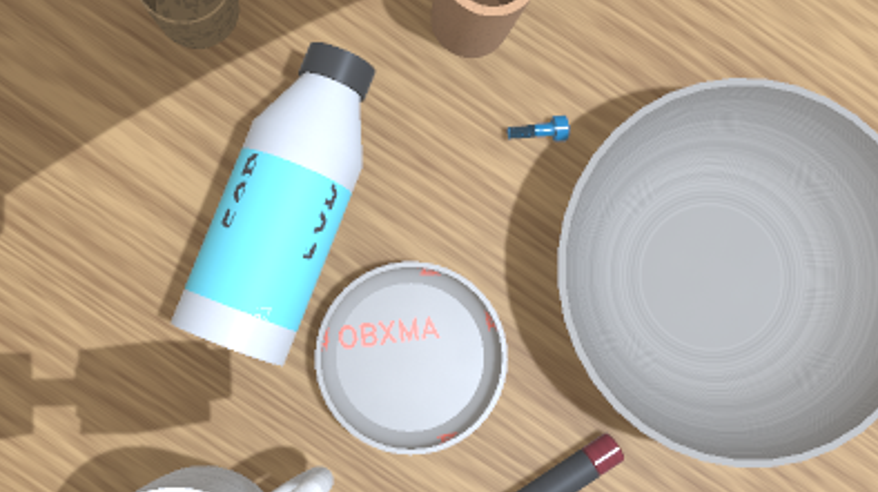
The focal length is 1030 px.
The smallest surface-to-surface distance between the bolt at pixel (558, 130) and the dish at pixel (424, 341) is 6.5 cm.
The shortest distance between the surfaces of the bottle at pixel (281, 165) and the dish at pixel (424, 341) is 1.0 cm.
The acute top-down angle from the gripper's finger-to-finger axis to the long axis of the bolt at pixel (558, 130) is 7°.
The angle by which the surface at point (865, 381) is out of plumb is 25°.
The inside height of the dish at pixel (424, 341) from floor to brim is 1.1 cm.
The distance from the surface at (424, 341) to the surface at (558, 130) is 11.0 cm.
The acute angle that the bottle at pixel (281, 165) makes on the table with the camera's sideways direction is 69°.
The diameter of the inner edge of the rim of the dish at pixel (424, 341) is 7.7 cm.
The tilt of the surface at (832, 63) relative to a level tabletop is 0°.
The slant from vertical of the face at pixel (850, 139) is 18°.
